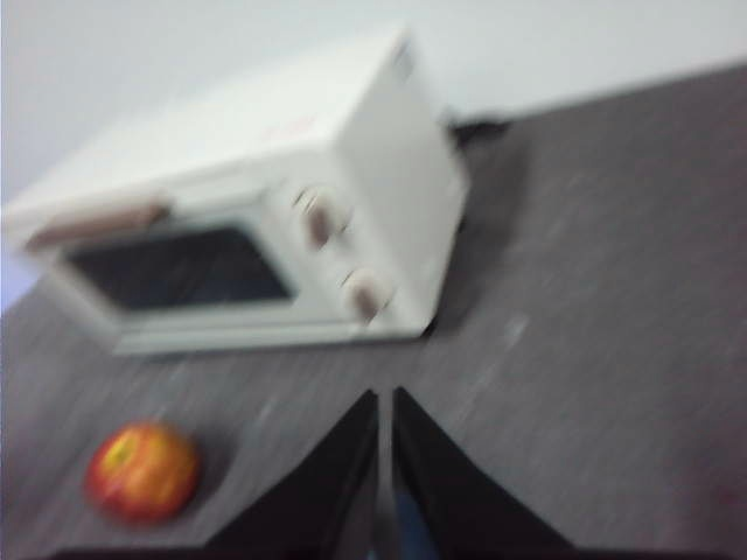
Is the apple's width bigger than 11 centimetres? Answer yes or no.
no
